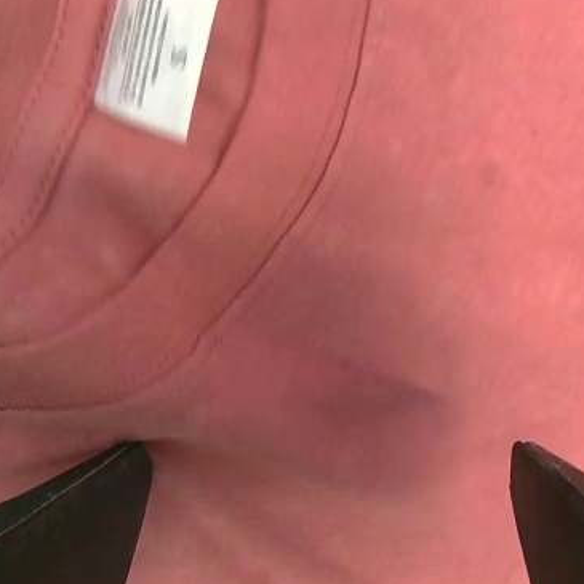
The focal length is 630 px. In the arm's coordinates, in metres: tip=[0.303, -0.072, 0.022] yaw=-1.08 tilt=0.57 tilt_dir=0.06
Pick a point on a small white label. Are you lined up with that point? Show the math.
Small white label: pixel (167, 4)
Spot straight below the gripper: (308, 417)
Error right in the picture: about -0.029 m
Error up in the picture: about 0.097 m
Picture right, in the arm's axes = (cos(yaw), sin(yaw)) = (cos(-1.08), sin(-1.08)) = (0.471, -0.882)
Picture up, in the arm's axes = (-sin(yaw), cos(yaw)) = (0.882, 0.471)
Move = error right * picture right + error up * picture up = -0.029 * (0.471, -0.882) + 0.097 * (0.882, 0.471) = (0.072, 0.071) m
Goal = tip + move = (0.303, -0.072) + (0.072, 0.071) = (0.375, -0.001) m
Distance to move = sqrt(0.072^2 + 0.071^2) = 0.101 m
Lined up (within 0.02 m)? 0.101 >= 0.02, so no
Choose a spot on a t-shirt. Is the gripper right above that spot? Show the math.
T-shirt: pixel (469, 210)
Spot straight below the gripper: (308, 417)
Error right in the picture: about 0.046 m
Error up in the picture: about 0.054 m
Picture right, in the arm's axes = (cos(yaw), sin(yaw)) = (cos(-1.08), sin(-1.08)) = (0.471, -0.882)
Picture up, in the arm's axes = (-sin(yaw), cos(yaw)) = (0.882, 0.471)
Move = error right * picture right + error up * picture up = 0.046 * (0.471, -0.882) + 0.054 * (0.882, 0.471) = (0.069, -0.015) m
Goal = tip + move = (0.303, -0.072) + (0.069, -0.015) = (0.372, -0.087) m
Distance to move = sqrt(0.069^2 + (-0.015)^2) = 0.071 m
Lined up (within 0.02 m)? 0.071 >= 0.02, so no
